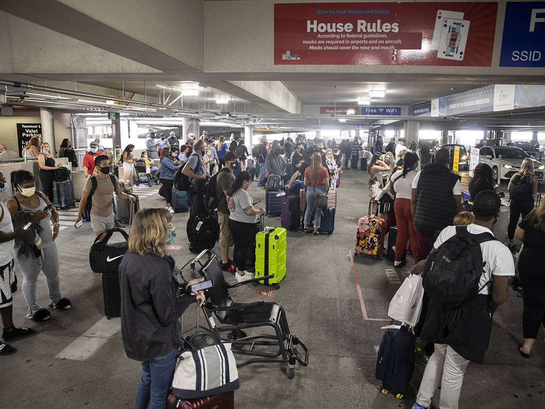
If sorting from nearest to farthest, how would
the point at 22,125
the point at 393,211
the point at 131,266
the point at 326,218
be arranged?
the point at 131,266 < the point at 393,211 < the point at 326,218 < the point at 22,125

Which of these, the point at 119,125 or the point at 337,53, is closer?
the point at 337,53

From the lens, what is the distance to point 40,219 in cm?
420

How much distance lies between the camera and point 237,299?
4900mm

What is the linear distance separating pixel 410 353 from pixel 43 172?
9.86 m

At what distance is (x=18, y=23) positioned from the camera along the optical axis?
5045 mm

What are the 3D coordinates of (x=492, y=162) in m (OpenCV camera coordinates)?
(9.73, -1.84, 16.25)

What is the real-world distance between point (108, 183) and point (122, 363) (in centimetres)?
275

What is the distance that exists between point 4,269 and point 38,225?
59 centimetres

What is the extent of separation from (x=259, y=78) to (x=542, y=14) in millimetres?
3603

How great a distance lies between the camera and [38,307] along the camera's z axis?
4.38 m

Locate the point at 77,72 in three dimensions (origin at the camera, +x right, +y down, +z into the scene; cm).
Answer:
(-265, -179, 508)

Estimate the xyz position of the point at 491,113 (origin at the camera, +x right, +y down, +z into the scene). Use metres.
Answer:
(8.70, -3.63, 14.60)

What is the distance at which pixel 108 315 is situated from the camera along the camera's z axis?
173 inches

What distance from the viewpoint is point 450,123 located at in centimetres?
2005

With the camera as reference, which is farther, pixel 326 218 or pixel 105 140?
pixel 105 140

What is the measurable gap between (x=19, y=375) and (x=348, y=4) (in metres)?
5.20

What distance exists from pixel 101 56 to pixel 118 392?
13.9ft

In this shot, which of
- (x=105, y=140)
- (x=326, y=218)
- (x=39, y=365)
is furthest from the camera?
(x=105, y=140)

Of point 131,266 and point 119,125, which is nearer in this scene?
point 131,266

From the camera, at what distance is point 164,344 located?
2.34 m

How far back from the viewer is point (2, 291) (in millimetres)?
3700

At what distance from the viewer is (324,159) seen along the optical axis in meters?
9.95
